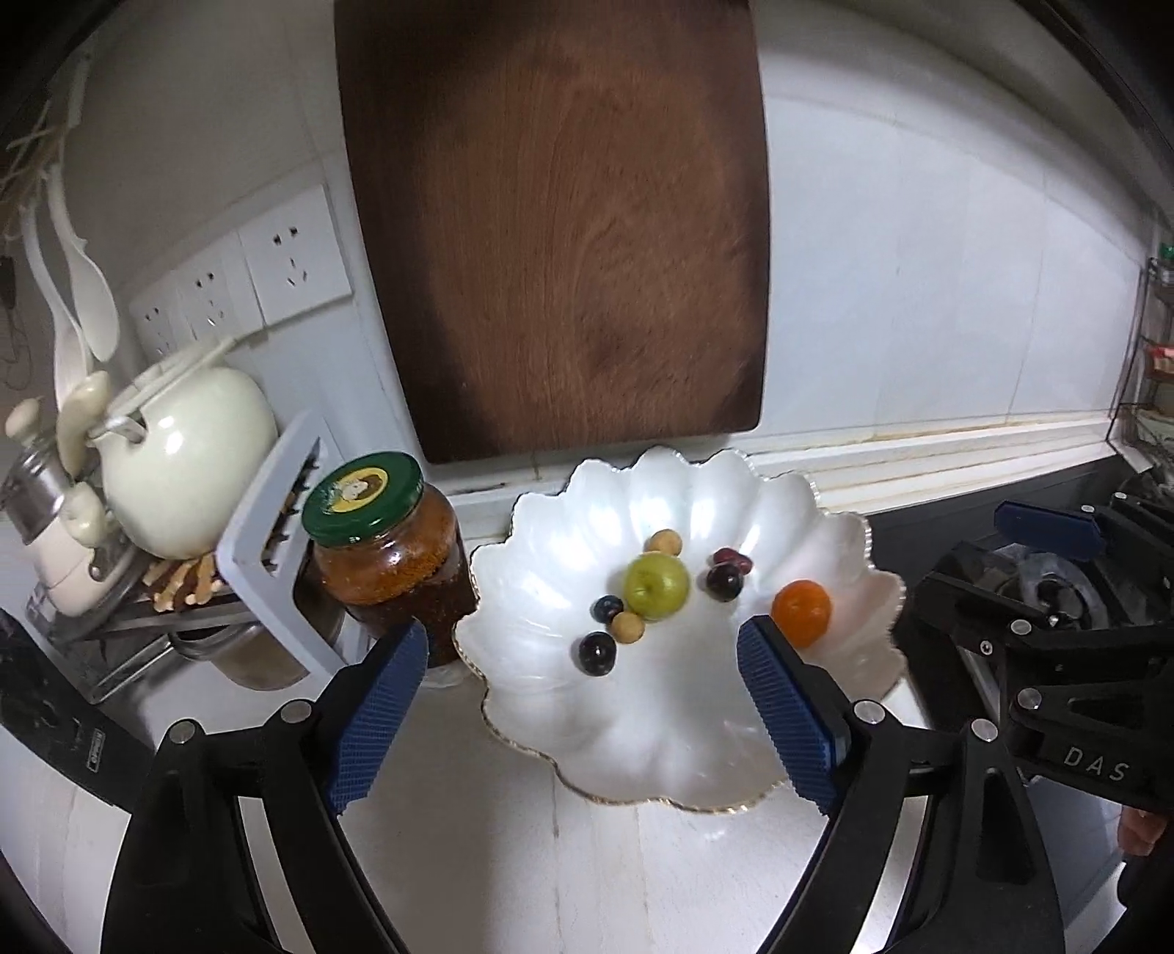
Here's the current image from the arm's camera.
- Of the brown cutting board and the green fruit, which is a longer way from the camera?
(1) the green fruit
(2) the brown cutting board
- (1) the green fruit
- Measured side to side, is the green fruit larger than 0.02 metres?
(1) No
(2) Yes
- (2) Yes
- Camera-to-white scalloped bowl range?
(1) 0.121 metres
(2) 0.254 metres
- (2) 0.254 metres
